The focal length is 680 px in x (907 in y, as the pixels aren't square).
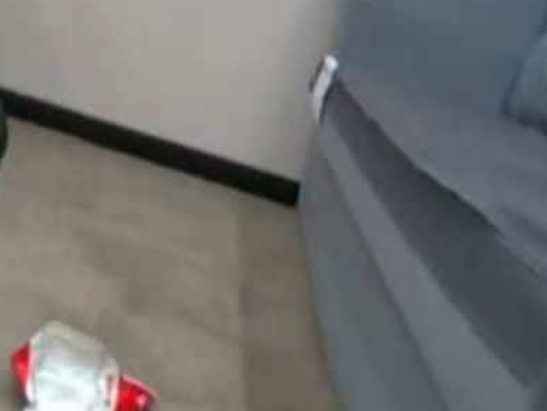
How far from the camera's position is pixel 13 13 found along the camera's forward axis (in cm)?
146.9

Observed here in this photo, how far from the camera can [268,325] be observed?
1.079 meters

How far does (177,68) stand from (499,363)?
1161 mm

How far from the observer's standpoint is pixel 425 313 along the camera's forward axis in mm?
597

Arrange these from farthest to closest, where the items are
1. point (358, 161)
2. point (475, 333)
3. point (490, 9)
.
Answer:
point (490, 9) > point (358, 161) > point (475, 333)

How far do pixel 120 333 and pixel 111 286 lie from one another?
10.5 centimetres

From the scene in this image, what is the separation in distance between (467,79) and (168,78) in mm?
649

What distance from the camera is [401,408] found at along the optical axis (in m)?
0.626

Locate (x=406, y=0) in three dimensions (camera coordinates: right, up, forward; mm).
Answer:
(270, 317, 1389)

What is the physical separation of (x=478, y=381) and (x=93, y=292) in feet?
2.101

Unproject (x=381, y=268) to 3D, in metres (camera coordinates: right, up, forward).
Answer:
(0.112, -0.049, 0.732)

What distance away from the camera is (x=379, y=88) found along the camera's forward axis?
1115 mm

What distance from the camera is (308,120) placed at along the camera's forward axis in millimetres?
1569

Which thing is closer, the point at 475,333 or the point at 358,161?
the point at 475,333

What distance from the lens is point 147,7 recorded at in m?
1.492

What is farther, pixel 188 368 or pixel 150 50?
pixel 150 50

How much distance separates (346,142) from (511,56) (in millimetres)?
589

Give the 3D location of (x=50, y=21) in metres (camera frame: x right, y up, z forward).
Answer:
(-0.506, 0.311, 1.480)

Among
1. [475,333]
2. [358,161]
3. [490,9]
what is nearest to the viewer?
[475,333]

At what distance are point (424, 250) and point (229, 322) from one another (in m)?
0.479

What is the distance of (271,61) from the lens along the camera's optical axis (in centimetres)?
153.9

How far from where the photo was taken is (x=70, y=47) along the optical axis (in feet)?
4.901
